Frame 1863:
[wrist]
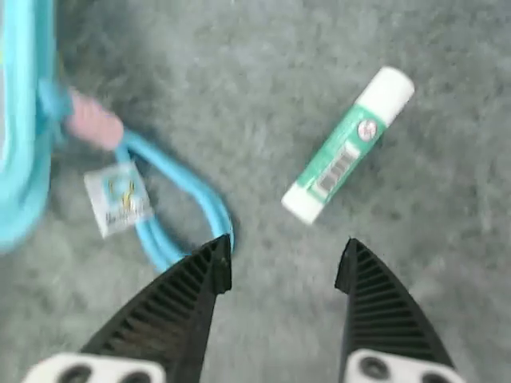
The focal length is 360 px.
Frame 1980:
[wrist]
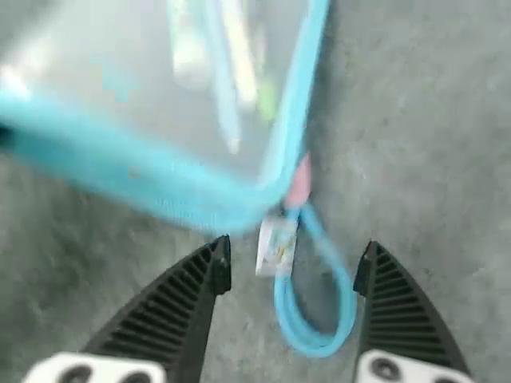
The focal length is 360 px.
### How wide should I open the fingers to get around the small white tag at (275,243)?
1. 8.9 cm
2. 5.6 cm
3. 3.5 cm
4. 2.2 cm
4

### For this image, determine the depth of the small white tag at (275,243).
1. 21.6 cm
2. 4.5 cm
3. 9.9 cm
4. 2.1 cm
1

